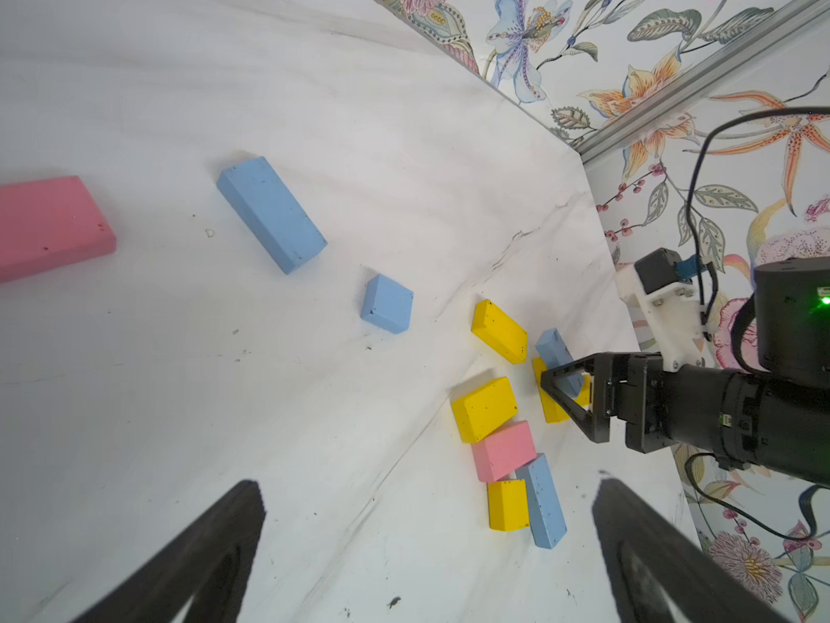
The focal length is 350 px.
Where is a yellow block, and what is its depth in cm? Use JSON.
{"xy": [495, 327], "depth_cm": 30.8}
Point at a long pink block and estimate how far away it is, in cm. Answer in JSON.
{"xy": [39, 226], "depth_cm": 13.4}
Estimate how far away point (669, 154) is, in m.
0.63
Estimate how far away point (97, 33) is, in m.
0.18
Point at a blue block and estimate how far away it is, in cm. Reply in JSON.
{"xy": [250, 185], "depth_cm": 19.6}
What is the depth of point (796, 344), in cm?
18.4
